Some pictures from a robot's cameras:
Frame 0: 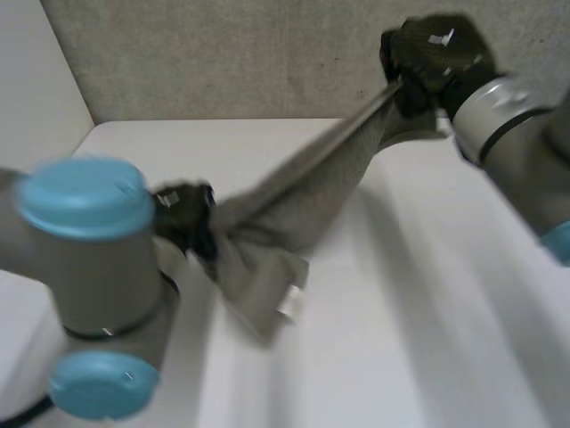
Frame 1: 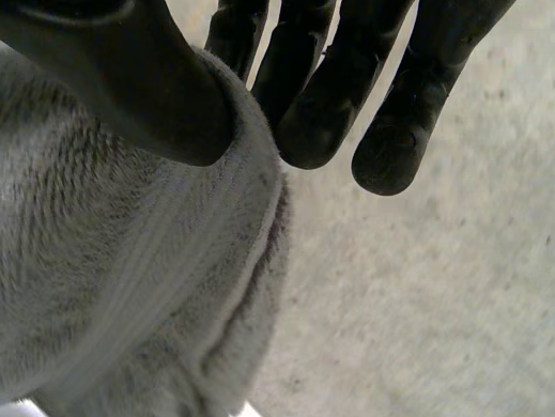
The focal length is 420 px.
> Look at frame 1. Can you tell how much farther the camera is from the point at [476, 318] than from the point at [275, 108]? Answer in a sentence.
That's about 433 millimetres.
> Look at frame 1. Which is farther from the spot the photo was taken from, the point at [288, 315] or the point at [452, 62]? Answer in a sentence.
I think the point at [288, 315].
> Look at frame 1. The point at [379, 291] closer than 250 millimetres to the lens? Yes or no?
No
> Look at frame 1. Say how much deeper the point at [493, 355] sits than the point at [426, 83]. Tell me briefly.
442 millimetres farther.
